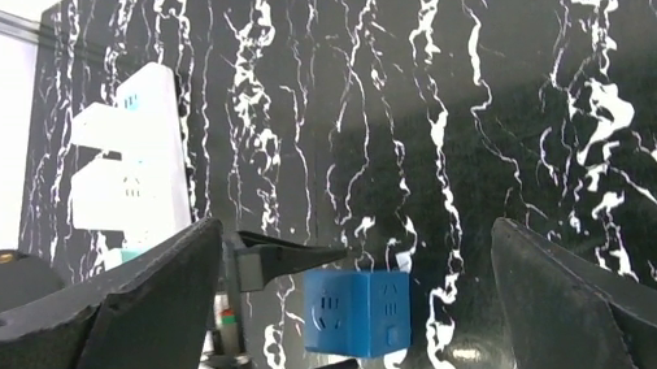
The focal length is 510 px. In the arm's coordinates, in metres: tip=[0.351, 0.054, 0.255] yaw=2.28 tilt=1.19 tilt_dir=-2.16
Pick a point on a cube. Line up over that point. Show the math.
Cube: at (356, 313)
Where the gripper would land: (556, 264)
Error right in the image ~ -0.125 m
Error up in the image ~ -0.031 m
Image right, in the arm's axes = (cos(yaw), sin(yaw)) = (cos(2.28), sin(2.28)) = (-0.651, 0.759)
Image up, in the arm's axes = (-sin(yaw), cos(yaw)) = (-0.759, -0.651)
Move = error right * image right + error up * image up = -0.125 * (-0.651, 0.759) + (-0.031) * (-0.759, -0.651) = (0.105, -0.075) m
Target = tip + move = (0.351, 0.054) + (0.105, -0.075) = (0.456, -0.021) m
Distance to move = sqrt(0.105**2 + (-0.075)**2) = 0.129 m
Already lined up (within 0.02 m)? 0.129 >= 0.02, so no
